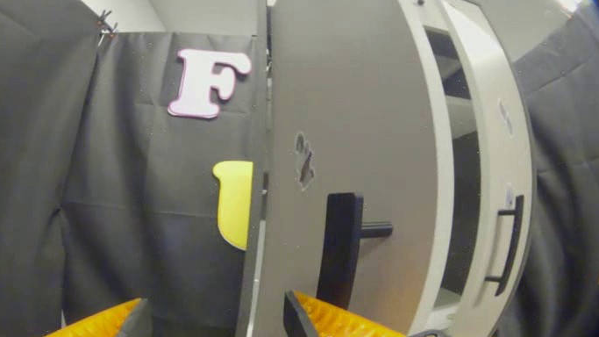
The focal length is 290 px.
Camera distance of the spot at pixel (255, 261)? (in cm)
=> 35.4
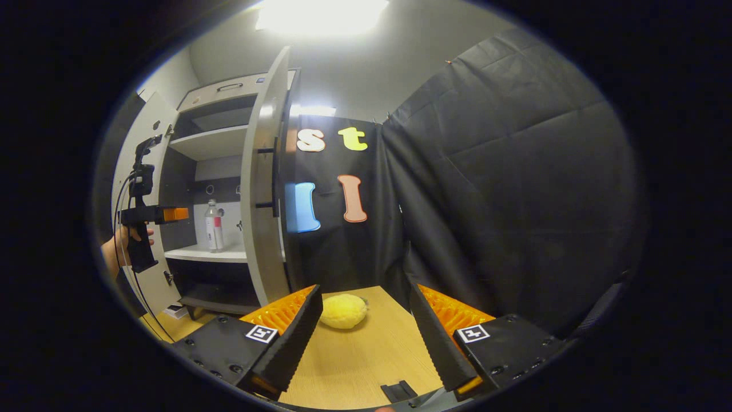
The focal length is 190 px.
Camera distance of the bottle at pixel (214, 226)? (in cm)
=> 47.4
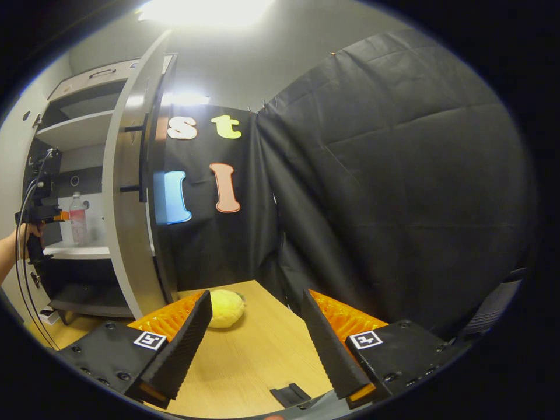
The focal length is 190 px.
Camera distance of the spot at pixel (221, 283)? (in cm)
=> 89.7
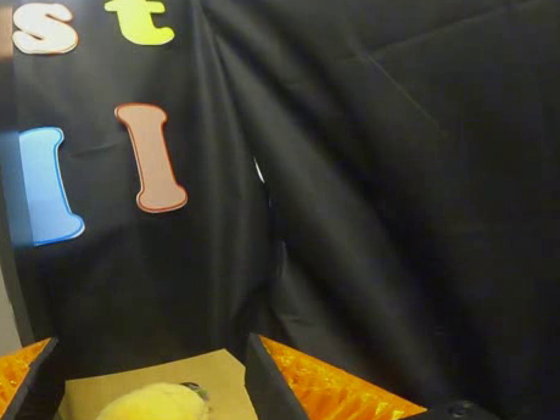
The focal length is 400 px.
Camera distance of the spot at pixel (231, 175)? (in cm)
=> 107.5
